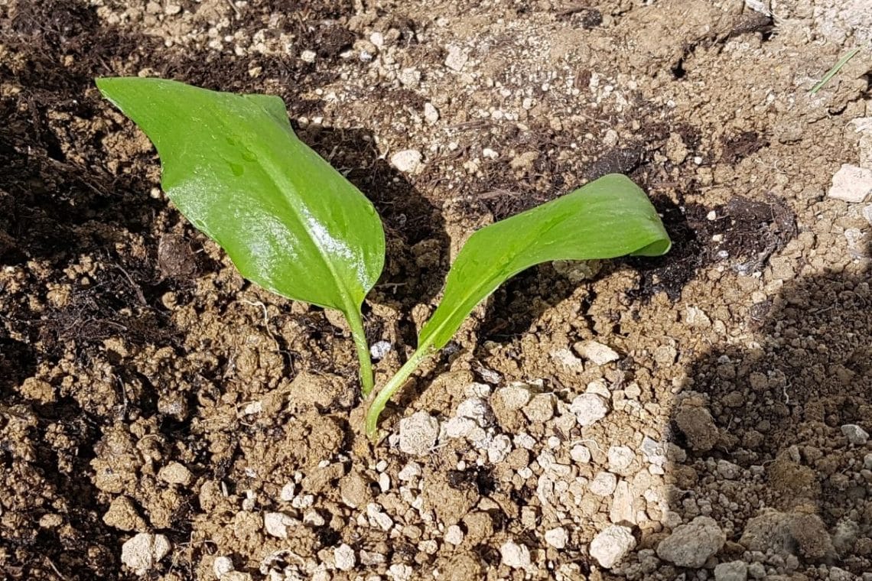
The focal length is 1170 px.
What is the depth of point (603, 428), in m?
0.381
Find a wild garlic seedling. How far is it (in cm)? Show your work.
Position in the image: (341, 225)
Opposite edges: (101, 91), (664, 251)
Apparent span = sqrt((664 - 101)**2 + (251 - 91)**2) = 585 px
Real span ~ 19.3 cm
Distance = focal length * real span / apparent span = 1170 * 19.3 / 585 = 38.6 cm
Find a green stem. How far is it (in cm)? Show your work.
Position in the image: (392, 388)
Opposite edges: (366, 434), (424, 344)
Apparent span = sqrt((424 - 366)**2 + (434 - 344)**2) = 107 px
Real span ~ 3.5 cm
Distance = focal length * real span / apparent span = 1170 * 3.5 / 107 = 38.3 cm
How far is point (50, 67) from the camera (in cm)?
46.7
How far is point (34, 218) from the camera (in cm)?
40.8
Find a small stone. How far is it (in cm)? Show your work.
Position in the image: (692, 543)
Opposite edges: (659, 556), (722, 530)
Apparent span = sqrt((722 - 659)**2 + (556 - 530)**2) = 68 px
Real span ~ 2.0 cm
Distance = focal length * real span / apparent span = 1170 * 2.0 / 68 = 34.4 cm
